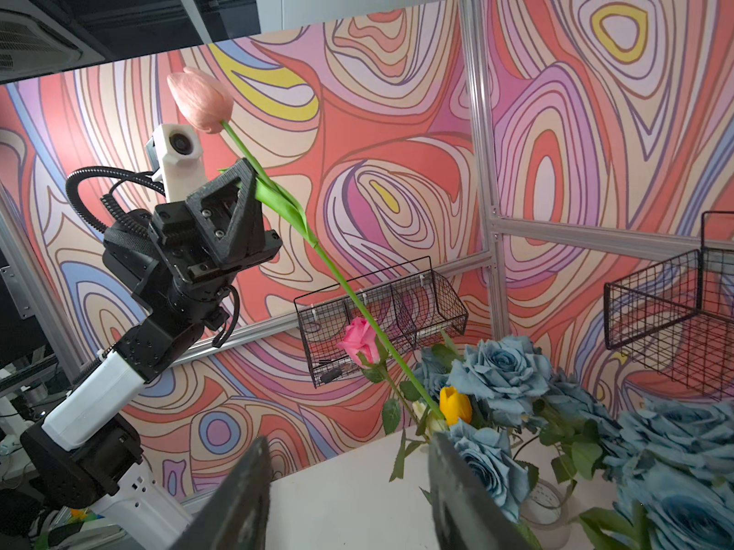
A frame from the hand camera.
<question>For this image, is the point at (256, 524) less than 0.2 meters away from the camera?</question>
<answer>Yes</answer>
<question>Which of the point at (40, 111) and the point at (375, 350) is the camera farther from?</question>
<answer>The point at (40, 111)</answer>
<question>I want to know how far the point at (438, 303) is from the point at (375, 350). Roughly is fine.</question>
<answer>0.49 meters</answer>
<question>Work out how far the point at (40, 111) is from the point at (256, 524). Roughly is fine.</question>
<answer>0.80 meters</answer>
